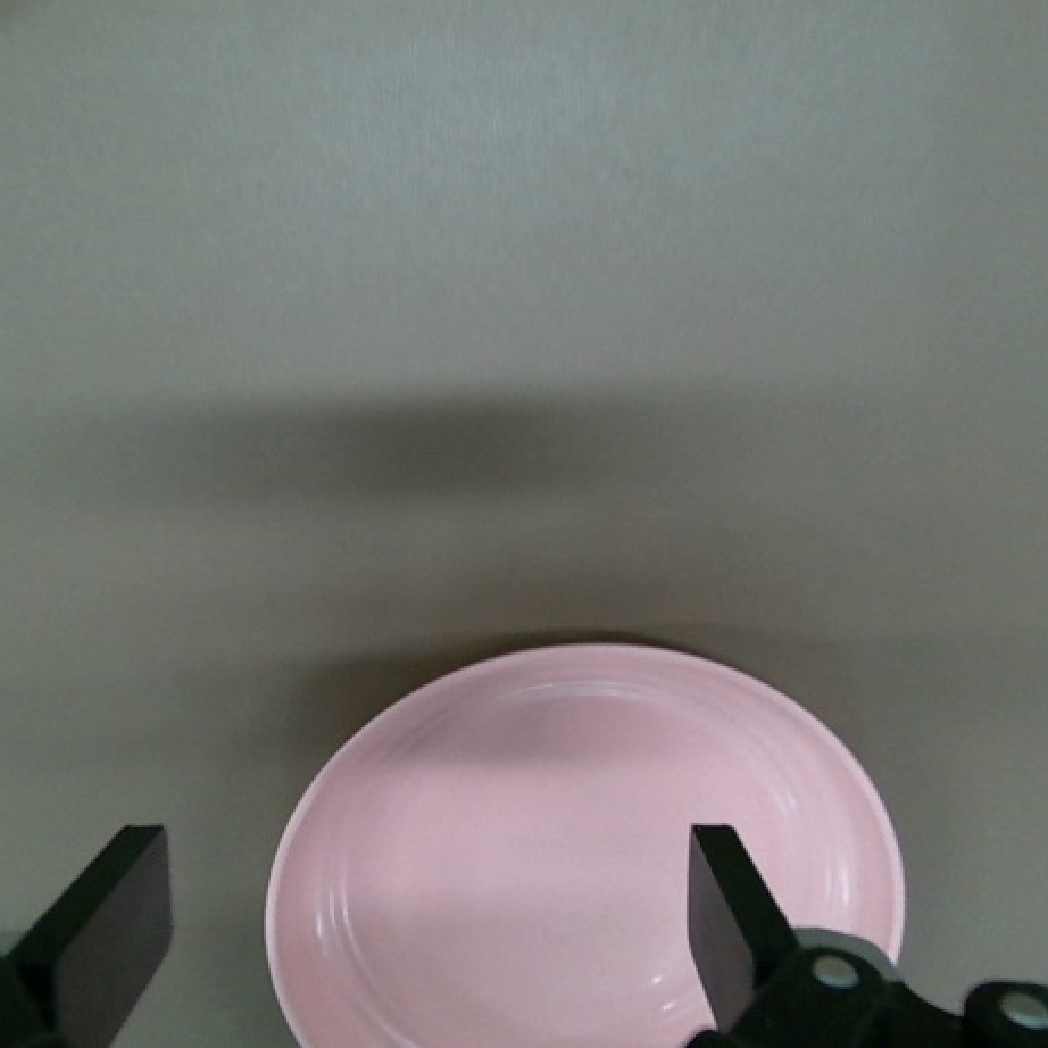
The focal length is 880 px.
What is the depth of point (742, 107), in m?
0.233
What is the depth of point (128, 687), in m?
0.274
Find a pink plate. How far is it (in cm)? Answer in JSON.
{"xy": [476, 890], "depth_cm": 29.2}
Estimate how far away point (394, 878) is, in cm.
28.9
